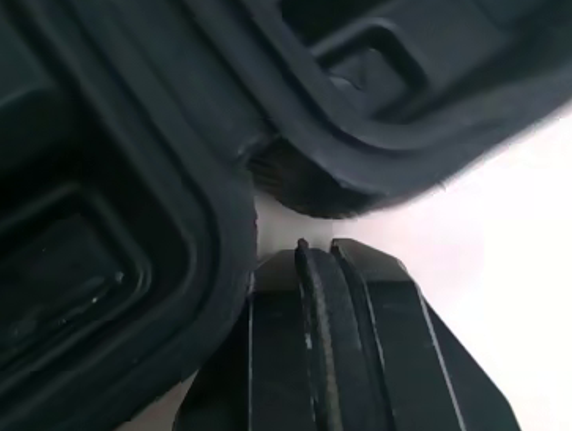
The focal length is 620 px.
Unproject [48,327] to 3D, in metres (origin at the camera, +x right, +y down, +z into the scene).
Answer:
(-0.027, 0.012, 0.069)

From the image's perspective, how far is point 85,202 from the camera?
74mm

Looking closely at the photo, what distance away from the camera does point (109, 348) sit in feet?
0.21

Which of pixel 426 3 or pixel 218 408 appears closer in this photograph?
pixel 218 408

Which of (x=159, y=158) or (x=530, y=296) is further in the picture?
(x=530, y=296)

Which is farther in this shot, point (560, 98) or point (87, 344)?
point (560, 98)

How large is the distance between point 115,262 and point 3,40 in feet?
0.09

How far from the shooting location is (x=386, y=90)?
86mm

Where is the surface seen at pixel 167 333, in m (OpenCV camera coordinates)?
(-0.013, 0.013, 0.069)

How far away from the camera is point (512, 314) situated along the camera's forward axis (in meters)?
0.10

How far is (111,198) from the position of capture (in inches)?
2.86

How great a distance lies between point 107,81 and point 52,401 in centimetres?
3.4

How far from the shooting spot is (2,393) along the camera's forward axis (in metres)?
0.06

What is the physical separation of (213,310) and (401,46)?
0.05 metres

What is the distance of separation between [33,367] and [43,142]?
0.02 m

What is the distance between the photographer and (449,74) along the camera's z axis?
0.287 feet

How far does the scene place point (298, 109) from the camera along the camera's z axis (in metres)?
0.07

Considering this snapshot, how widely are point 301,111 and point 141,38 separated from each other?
2.0 centimetres

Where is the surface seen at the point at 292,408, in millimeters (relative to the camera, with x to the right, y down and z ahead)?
(1, 19, 60)

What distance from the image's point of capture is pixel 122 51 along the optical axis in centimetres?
6.9
